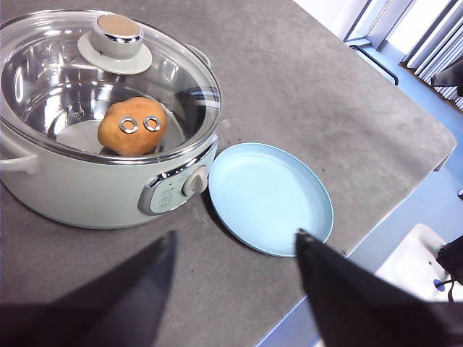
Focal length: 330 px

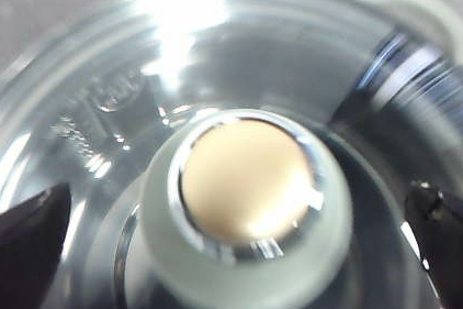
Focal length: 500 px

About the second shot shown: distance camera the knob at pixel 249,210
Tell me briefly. 6 in, roughly.
